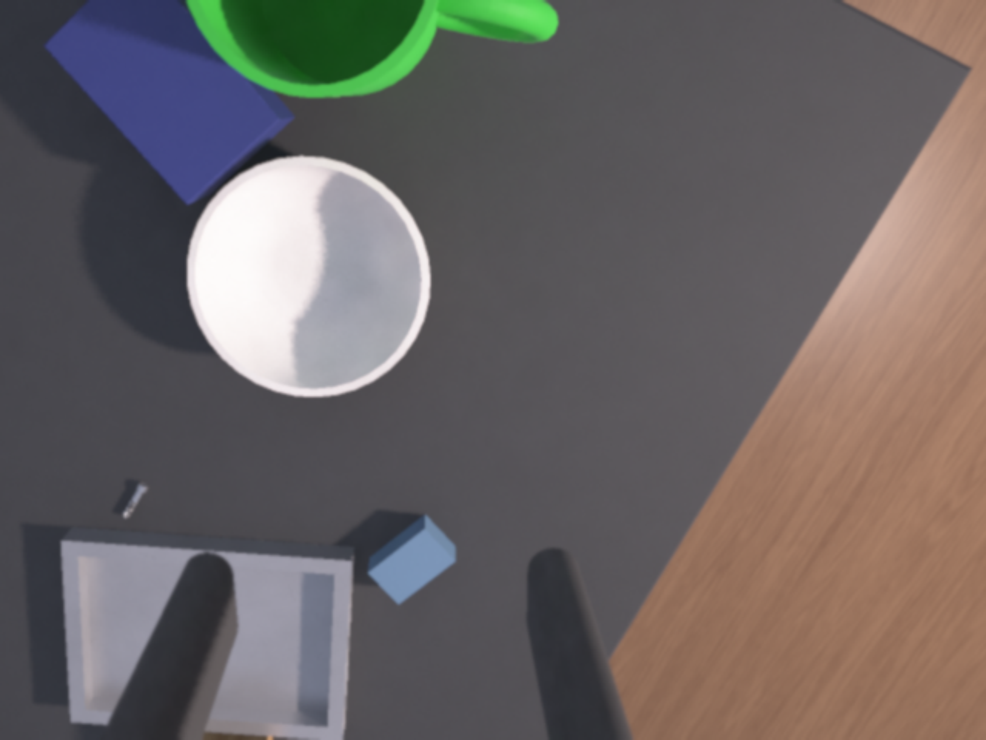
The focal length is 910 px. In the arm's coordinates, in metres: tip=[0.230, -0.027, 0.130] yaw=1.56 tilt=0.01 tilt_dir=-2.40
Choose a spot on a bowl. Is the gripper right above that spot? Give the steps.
Bowl: pixel (308, 276)
Spot straight below the gripper: (408, 333)
Gap right in the picture ≈ -0.039 m
Gap up in the picture ≈ 0.025 m
Picture right, in the arm's axes = (cos(yaw), sin(yaw)) = (cos(1.56), sin(1.56)) = (0.011, 1.000)
Picture up, in the arm's axes = (-sin(yaw), cos(yaw)) = (-1.000, 0.011)
Move = gap right × picture right + gap up × picture up = -0.039 × (0.011, 1.000) + 0.025 × (-1.000, 0.011) = (-0.025, -0.039) m
Target = tip + move = (0.230, -0.027) + (-0.025, -0.039) = (0.205, -0.066) m
Distance to move = √((-0.025)² + (-0.039)²) = 0.046 m
Lined up (within 0.02 m)? 0.046 ≥ 0.02, so no
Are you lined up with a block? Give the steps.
Block: pixel (412, 560)
Spot straight below the gripper: (408, 333)
Gap right in the picture ≈ 0.000 m
Gap up in the picture ≈ -0.097 m
Picture right, in the arm's axes = (cos(yaw), sin(yaw)) = (cos(1.56), sin(1.56)) = (0.011, 1.000)
Picture up, in the arm's axes = (-sin(yaw), cos(yaw)) = (-1.000, 0.011)
Move = gap right × picture right + gap up × picture up = 0.000 × (0.011, 1.000) + (-0.097) × (-1.000, 0.011) = (0.097, -0.001) m
Target = tip + move = (0.230, -0.027) + (0.097, -0.001) = (0.327, -0.028) m
Distance to move = √(0.097² + (-0.001)²) = 0.097 m
Lined up (within 0.02 m)? 0.097 ≥ 0.02, so no
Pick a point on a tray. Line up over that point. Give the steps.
Tray: pixel (271, 645)
Spot straight below the gripper: (408, 333)
Gap right in the picture ≈ -0.064 m
Gap up in the picture ≈ -0.146 m
Picture right, in the arm's axes = (cos(yaw), sin(yaw)) = (cos(1.56), sin(1.56)) = (0.011, 1.000)
Picture up, in the arm's axes = (-sin(yaw), cos(yaw)) = (-1.000, 0.011)
Move = gap right × picture right + gap up × picture up = -0.064 × (0.011, 1.000) + (-0.146) × (-1.000, 0.011) = (0.145, -0.066) m
Target = tip + move = (0.230, -0.027) + (0.145, -0.066) = (0.375, -0.093) m
Distance to move = √(0.145² + (-0.066)²) = 0.159 m
Lined up already (within 0.02 m)? 0.159 ≥ 0.02, so no
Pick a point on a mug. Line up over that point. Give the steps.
Mug: pixel (352, 37)
Spot straight below the gripper: (408, 333)
Gap right in the picture ≈ -0.018 m
Gap up in the picture ≈ 0.114 m
Picture right, in the arm's axes = (cos(yaw), sin(yaw)) = (cos(1.56), sin(1.56)) = (0.011, 1.000)
Picture up, in the arm's axes = (-sin(yaw), cos(yaw)) = (-1.000, 0.011)
Move = gap right × picture right + gap up × picture up = -0.018 × (0.011, 1.000) + 0.114 × (-1.000, 0.011) = (-0.114, -0.017) m
Target = tip + move = (0.230, -0.027) + (-0.114, -0.017) = (0.116, -0.044) m
Distance to move = √((-0.114)² + (-0.017)²) = 0.115 m
Lined up already (within 0.02 m)? 0.115 ≥ 0.02, so no
